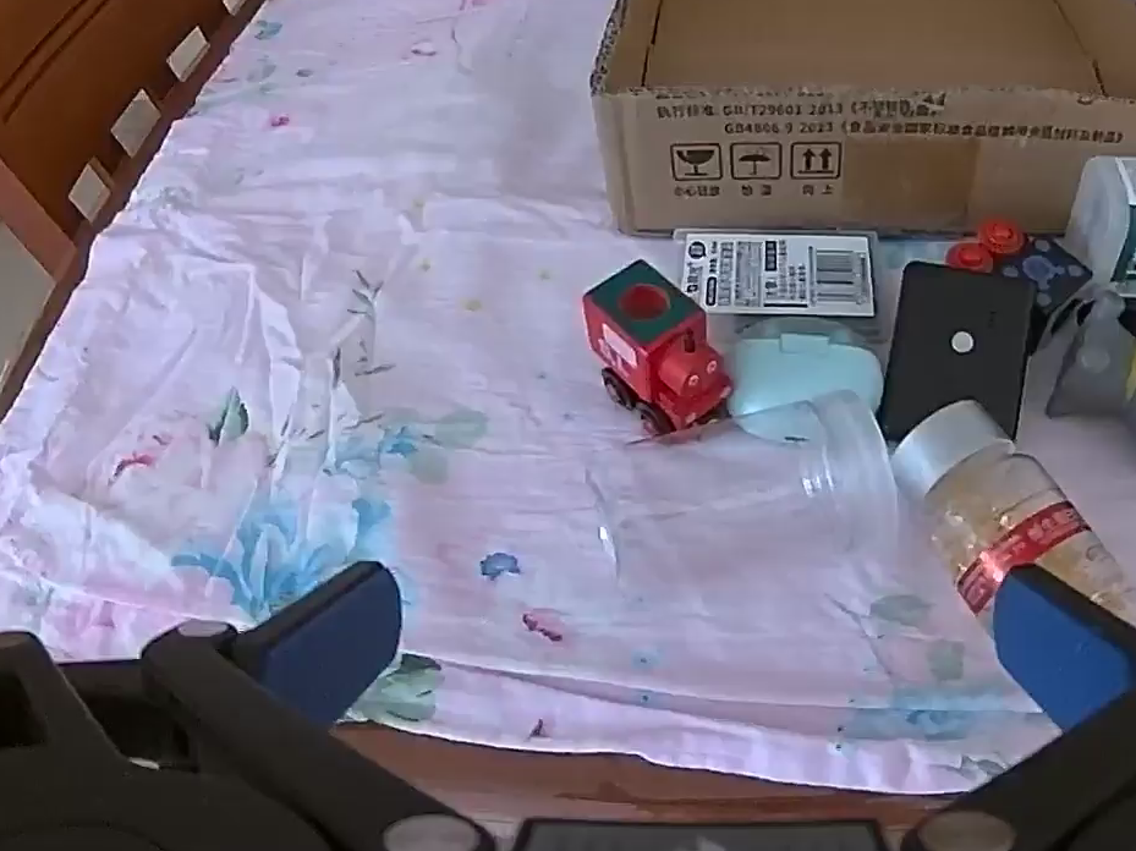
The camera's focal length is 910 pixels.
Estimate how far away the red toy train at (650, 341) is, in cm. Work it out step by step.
Physical span ≈ 6.0 cm
Edge pixels: (621, 271), (688, 431)
Span in the image = √((688 - 621)² + (431 - 271)²) = 173 px
Depth = focal length · physical span / span in the image = 910 · 6.0 / 173 = 31.6 cm
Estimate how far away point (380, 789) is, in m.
0.065
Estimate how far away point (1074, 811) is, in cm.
6.1
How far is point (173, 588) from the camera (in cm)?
29.1
